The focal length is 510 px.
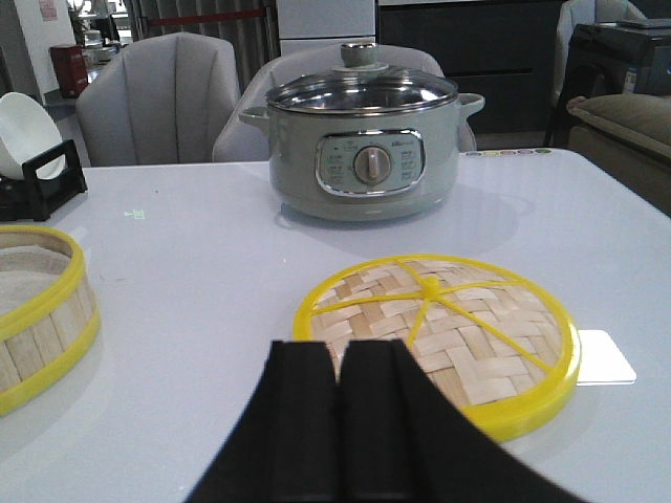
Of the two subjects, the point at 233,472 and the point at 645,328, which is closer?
the point at 233,472

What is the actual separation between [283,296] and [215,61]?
1.080 meters

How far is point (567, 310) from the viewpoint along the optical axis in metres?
0.447

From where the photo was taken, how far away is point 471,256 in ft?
1.778

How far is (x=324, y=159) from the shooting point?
1.848ft

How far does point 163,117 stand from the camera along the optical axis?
1498 millimetres

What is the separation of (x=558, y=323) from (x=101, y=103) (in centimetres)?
139.2

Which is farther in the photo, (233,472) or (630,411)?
(630,411)

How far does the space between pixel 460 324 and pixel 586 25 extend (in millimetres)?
2039

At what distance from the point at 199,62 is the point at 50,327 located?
1187 mm

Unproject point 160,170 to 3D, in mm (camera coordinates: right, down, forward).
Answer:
(-283, -114, 858)

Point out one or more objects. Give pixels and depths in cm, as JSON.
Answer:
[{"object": "flat woven lid", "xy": [446, 330], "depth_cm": 36.8}]

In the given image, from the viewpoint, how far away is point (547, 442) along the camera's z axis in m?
0.322

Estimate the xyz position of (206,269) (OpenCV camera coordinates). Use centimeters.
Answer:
(-13.2, 3.2, 54.2)

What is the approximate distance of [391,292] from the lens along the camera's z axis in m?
0.416

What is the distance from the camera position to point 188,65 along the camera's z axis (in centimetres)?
144.9

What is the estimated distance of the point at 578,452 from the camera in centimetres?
31.5

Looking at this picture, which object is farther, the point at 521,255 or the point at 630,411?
the point at 521,255
